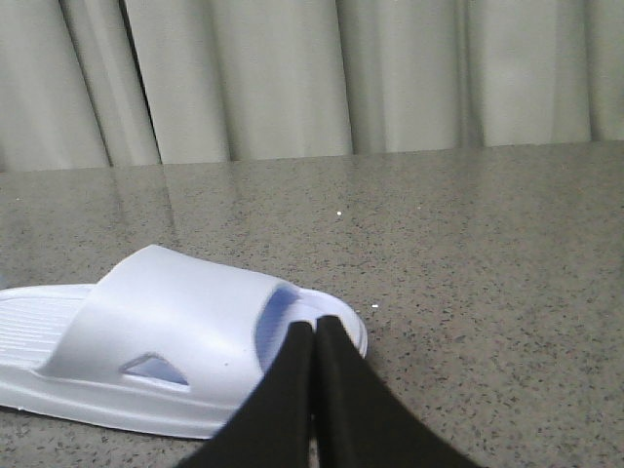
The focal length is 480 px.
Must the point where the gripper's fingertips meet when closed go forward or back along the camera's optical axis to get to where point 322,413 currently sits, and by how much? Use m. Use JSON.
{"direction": "back", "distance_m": 0.025}

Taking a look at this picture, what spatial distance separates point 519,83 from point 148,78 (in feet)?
1.498

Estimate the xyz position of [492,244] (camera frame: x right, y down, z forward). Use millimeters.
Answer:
(132, 15, 358)

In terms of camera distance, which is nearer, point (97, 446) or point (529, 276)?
point (97, 446)

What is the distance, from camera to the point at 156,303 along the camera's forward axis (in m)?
0.219

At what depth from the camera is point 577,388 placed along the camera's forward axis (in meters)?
0.219

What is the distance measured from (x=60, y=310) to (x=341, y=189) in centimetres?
29.9

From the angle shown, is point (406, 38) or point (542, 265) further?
point (406, 38)

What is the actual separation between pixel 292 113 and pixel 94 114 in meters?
0.273

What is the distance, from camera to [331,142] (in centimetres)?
62.4

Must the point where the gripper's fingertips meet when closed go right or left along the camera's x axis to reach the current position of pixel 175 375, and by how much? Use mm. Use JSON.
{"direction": "left", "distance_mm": 62}

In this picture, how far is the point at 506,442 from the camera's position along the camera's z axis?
0.196m

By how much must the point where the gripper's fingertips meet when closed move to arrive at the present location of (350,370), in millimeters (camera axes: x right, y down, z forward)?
(6, -5, -30)

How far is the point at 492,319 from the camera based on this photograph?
0.894 ft

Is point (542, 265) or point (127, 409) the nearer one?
point (127, 409)

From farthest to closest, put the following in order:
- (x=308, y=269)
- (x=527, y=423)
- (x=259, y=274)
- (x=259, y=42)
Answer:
1. (x=259, y=42)
2. (x=308, y=269)
3. (x=259, y=274)
4. (x=527, y=423)

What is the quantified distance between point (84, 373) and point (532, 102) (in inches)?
21.97

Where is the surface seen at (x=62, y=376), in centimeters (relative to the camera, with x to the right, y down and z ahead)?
(-11.4, 6.9, 21.8)

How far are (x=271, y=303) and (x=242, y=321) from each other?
0.093 feet

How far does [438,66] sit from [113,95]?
41.7cm

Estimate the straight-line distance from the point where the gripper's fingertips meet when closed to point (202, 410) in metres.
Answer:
0.110

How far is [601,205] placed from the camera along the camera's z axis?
0.408m

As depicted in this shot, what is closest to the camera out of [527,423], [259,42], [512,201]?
[527,423]

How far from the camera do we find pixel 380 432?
69 mm

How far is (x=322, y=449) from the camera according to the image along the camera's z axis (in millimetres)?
97

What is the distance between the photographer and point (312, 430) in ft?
0.329

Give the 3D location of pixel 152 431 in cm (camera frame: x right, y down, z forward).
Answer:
(-7.2, 9.1, 21.2)
